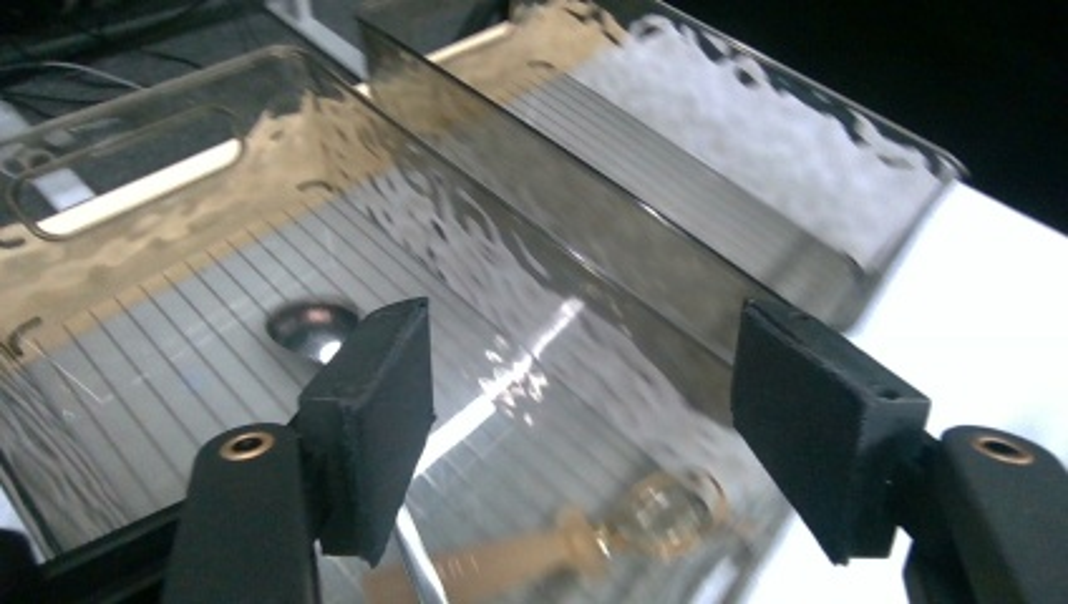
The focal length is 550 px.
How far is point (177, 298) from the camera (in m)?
0.238
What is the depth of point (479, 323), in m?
0.252
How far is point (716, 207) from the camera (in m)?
0.325
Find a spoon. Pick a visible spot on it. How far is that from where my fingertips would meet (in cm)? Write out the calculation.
Where the fingertips would meet: pixel (580, 337), depth ≈ 11.4 cm
Spoon: pixel (308, 325), depth ≈ 23.1 cm
Forward = object depth − fingertip depth = 23.1 − 11.4 = 11.7 cm
Right of the fingertips ≈ -10.5 cm
Down from the fingertips ≈ 0.3 cm
Distance = √(forward² + right² + down²) = √(11.7² + (-10.5)² + 0.3²) = 15.7 cm
